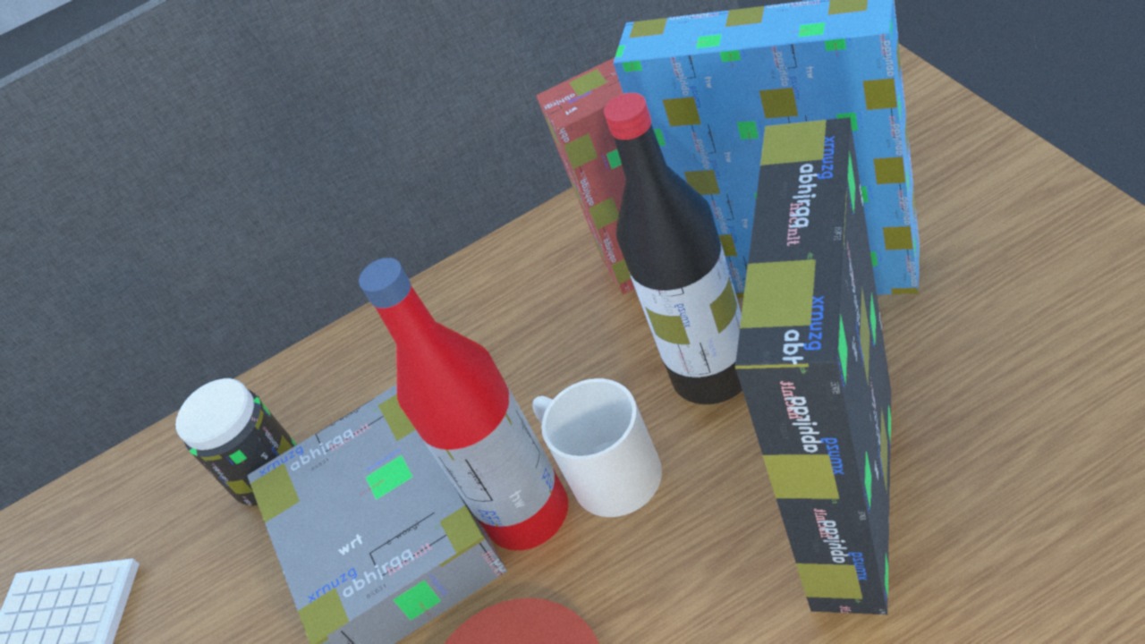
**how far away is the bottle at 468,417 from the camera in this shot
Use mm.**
That's 800 millimetres.

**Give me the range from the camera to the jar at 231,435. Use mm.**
Close to 977 millimetres.

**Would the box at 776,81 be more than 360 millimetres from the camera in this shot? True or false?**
true

